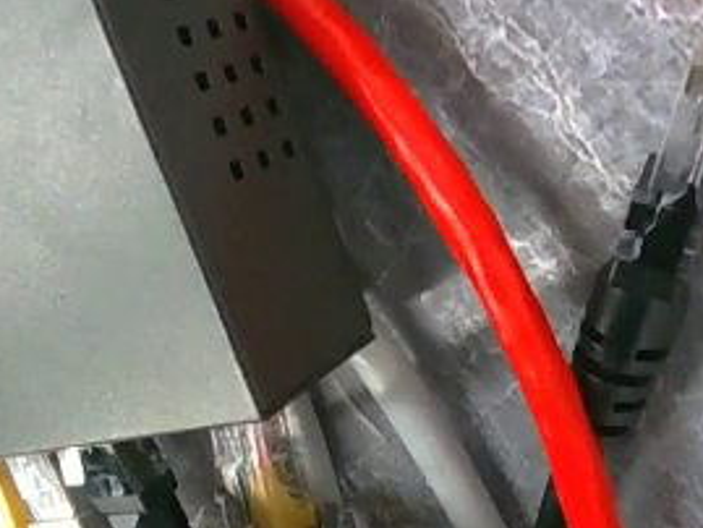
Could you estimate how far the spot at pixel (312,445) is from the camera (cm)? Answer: 14.2 cm.
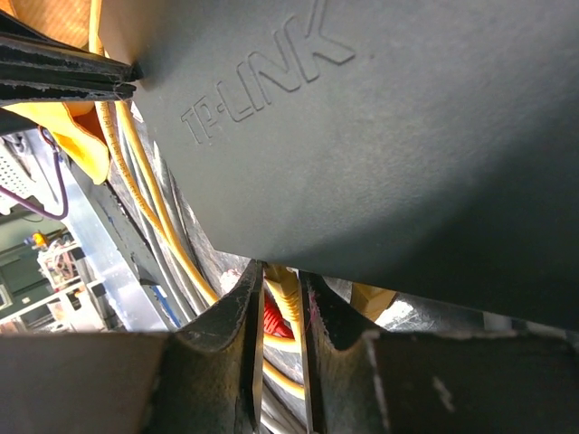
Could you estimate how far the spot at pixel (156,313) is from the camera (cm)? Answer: 45.0 cm.
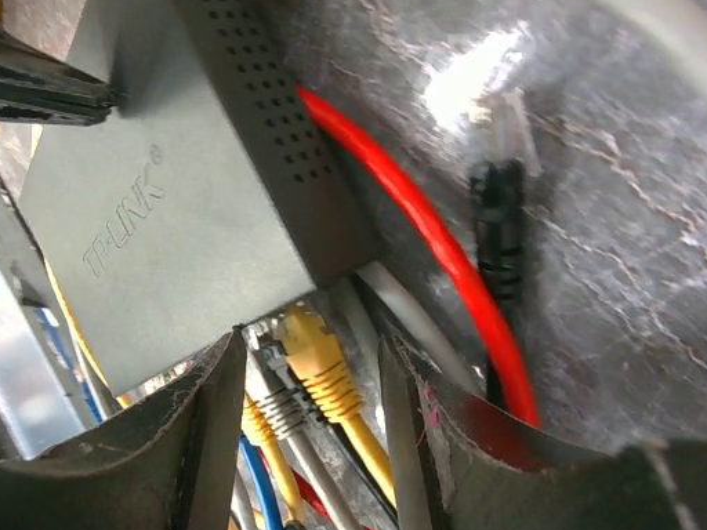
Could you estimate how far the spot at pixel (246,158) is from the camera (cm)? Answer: 12.3 cm.
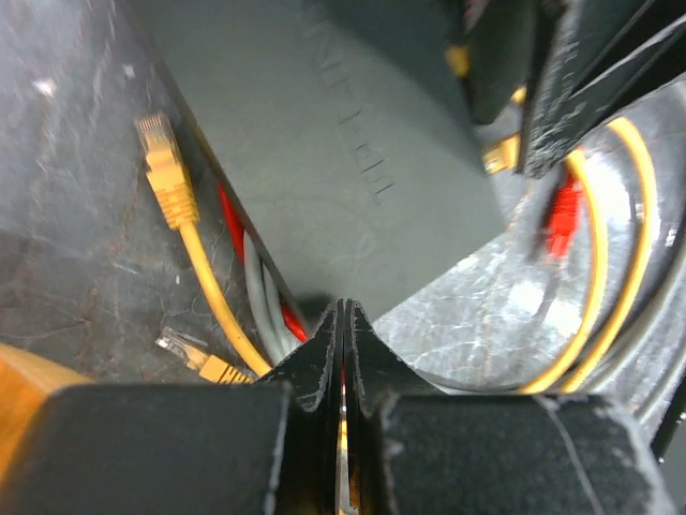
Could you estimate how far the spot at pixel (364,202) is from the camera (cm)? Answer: 15.5 cm.
